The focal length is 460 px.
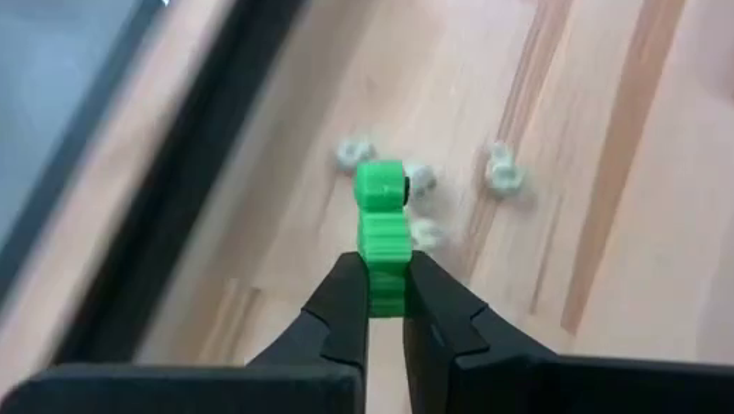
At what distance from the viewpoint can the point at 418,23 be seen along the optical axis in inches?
6.81

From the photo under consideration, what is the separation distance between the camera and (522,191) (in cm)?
17.1

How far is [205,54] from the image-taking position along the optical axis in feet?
0.476

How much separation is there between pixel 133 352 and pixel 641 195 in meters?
0.188

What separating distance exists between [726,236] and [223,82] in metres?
0.195

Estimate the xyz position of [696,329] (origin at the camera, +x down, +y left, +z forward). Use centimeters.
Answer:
(4.5, -12.0, 17.5)

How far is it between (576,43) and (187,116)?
15.0 centimetres

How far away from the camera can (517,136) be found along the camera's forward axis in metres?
0.174

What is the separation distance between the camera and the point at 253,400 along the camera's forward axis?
0.114 feet

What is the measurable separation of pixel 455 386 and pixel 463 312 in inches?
0.66

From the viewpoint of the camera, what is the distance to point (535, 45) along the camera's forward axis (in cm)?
18.0

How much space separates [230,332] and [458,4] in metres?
0.146

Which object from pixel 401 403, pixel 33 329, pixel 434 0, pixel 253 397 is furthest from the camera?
pixel 434 0

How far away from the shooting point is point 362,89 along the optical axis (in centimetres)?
16.6

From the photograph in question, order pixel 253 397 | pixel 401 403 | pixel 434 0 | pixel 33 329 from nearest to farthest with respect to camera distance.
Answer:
pixel 253 397 < pixel 33 329 < pixel 401 403 < pixel 434 0

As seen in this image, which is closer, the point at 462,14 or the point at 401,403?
the point at 401,403

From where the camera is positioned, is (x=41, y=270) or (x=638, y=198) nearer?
(x=41, y=270)

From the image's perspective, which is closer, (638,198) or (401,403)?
(401,403)

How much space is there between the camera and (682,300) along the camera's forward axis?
176 mm

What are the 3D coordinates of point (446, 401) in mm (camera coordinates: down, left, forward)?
(27, -11, 65)

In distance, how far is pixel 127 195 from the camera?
0.135m

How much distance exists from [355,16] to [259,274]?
0.330 ft

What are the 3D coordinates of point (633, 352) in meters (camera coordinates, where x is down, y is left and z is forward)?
(0.052, -0.095, 0.170)
